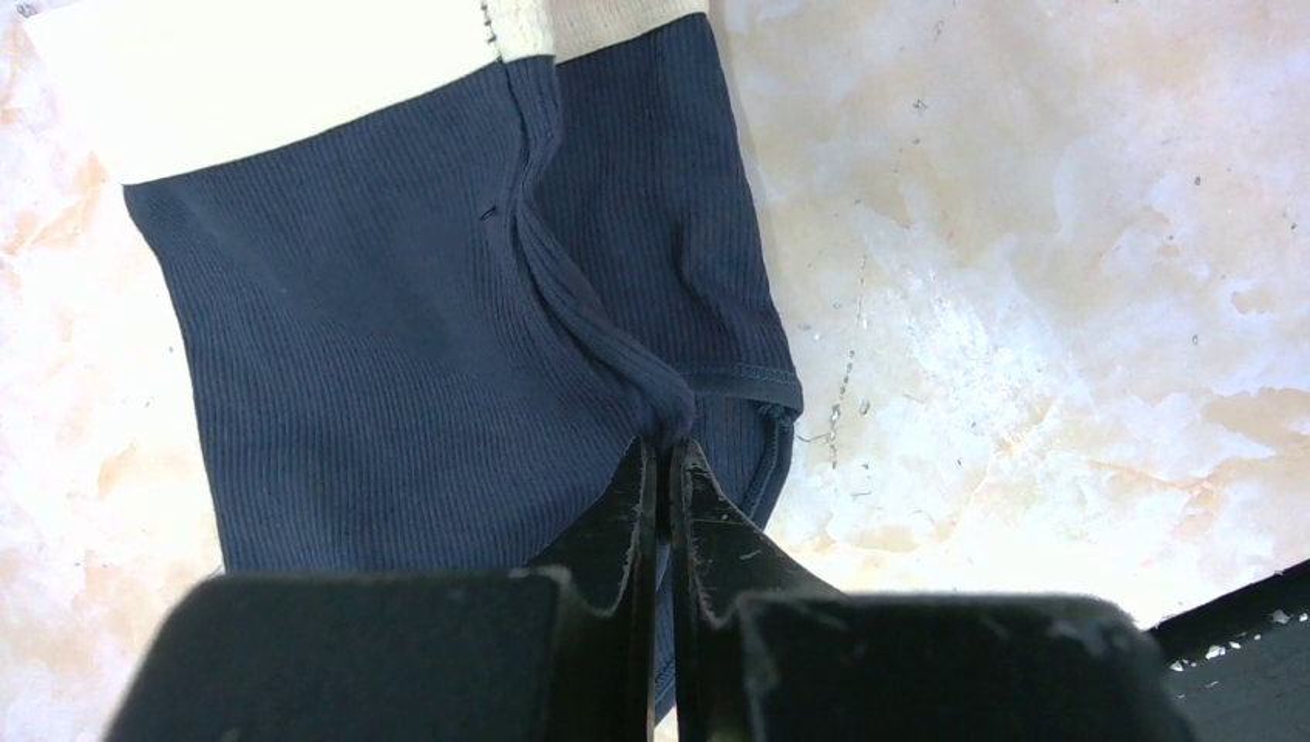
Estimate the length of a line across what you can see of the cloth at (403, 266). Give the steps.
Real size ~ 15.6 cm
Edges: (175, 307), (751, 204)
Size in pixels = sqrt((751 - 175)**2 + (307 - 204)**2) = 585 px
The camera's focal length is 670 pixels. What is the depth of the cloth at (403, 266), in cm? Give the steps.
Distance from the camera = focal length * real size / size in pixels = 670 * 15.6 / 585 = 17.9 cm
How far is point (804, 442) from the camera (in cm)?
18.1
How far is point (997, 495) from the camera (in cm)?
18.1
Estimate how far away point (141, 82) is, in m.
0.168
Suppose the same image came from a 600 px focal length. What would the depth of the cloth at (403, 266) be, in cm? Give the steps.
Distance from the camera = focal length * real size / size in pixels = 600 * 15.6 / 585 = 16.0 cm
